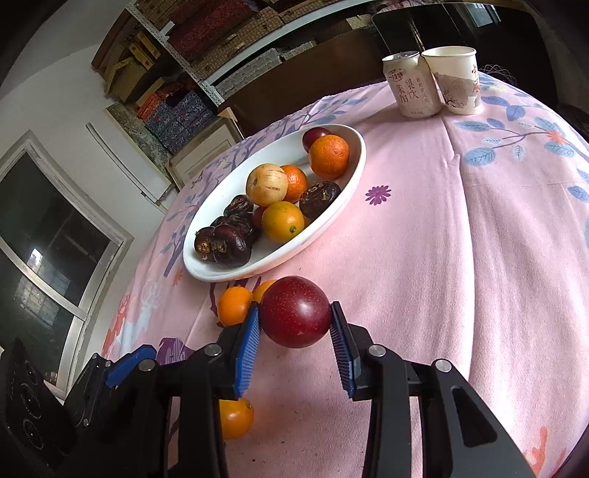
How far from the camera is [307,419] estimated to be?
0.376 ft

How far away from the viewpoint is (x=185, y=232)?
0.42 m

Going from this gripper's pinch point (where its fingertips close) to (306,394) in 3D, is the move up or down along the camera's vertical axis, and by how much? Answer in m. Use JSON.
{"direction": "down", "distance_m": 0.058}

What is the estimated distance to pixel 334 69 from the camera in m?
0.79

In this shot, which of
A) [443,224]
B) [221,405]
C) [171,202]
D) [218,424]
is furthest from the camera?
[171,202]

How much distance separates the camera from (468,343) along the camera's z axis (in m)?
0.09

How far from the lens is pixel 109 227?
42.20 inches

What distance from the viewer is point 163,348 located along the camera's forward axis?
238 millimetres

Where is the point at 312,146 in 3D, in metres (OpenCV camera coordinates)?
(0.017, -0.106, 0.214)

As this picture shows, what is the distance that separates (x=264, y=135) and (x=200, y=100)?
996 mm

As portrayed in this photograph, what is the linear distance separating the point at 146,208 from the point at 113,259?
0.40 metres

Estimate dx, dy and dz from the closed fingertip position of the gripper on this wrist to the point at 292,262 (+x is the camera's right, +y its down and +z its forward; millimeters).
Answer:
(-5, -26, 77)

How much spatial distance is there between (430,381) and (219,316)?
16.1cm

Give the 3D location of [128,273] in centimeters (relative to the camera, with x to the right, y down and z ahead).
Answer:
(-100.0, 13.2, 108.1)

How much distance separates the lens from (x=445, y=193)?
0.15 meters

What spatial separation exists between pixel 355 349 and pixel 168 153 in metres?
1.82

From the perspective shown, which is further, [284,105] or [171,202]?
[171,202]

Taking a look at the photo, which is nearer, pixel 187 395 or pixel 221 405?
pixel 187 395

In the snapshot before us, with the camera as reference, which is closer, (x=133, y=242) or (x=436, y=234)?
(x=436, y=234)

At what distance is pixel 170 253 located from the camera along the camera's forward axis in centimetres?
39.6

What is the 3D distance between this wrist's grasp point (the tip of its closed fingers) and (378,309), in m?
0.05

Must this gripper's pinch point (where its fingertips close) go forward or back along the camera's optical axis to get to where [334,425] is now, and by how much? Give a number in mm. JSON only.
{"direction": "back", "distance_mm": 25}

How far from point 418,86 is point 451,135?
0.08 m

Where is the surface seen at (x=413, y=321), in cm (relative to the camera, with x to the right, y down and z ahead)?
(7.0, 4.2, 11.8)

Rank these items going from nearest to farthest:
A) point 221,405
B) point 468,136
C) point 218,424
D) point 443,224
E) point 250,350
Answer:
1. point 218,424
2. point 250,350
3. point 221,405
4. point 443,224
5. point 468,136

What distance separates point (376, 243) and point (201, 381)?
15.1 centimetres

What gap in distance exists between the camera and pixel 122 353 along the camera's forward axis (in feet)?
0.94
